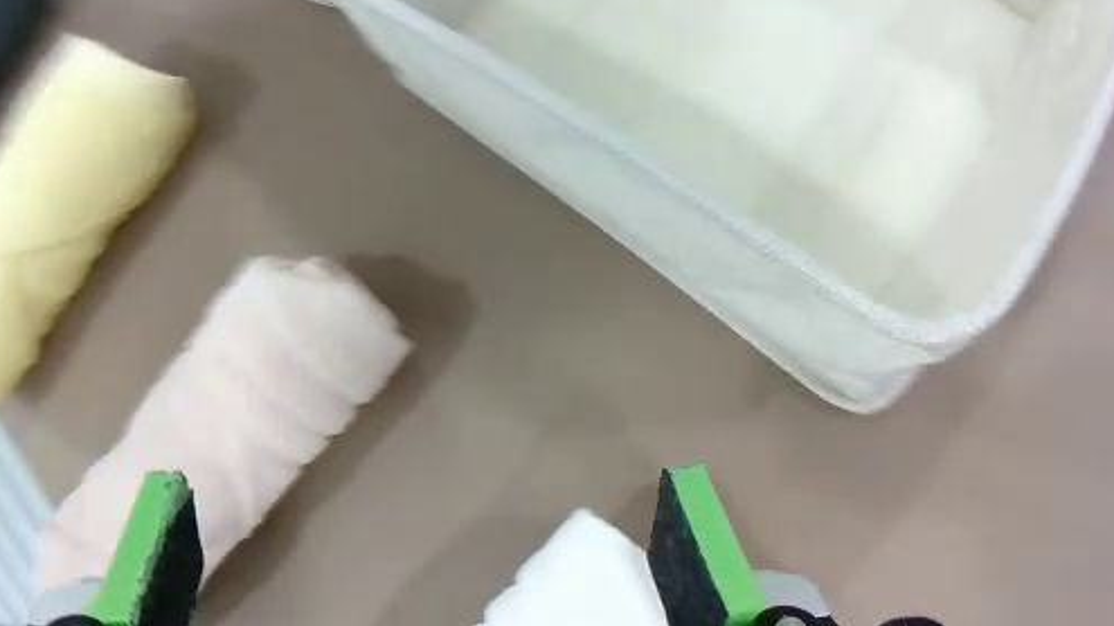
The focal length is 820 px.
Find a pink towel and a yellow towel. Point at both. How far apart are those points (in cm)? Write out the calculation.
Pink towel: at (293, 345), depth ≈ 31.6 cm
Yellow towel: at (104, 122), depth ≈ 38.4 cm
Offset in the image plane ≈ 15.4 cm
Depth offset = 38.4 - 31.6 = 6.8 cm
Straight-line distance = sqrt(offset in the image plane^2 + depth offset^2) = sqrt(15.4^2 + 6.8^2) = 16.8 cm
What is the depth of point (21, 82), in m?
0.51
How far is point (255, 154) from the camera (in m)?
0.42
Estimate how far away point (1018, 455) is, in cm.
26.7
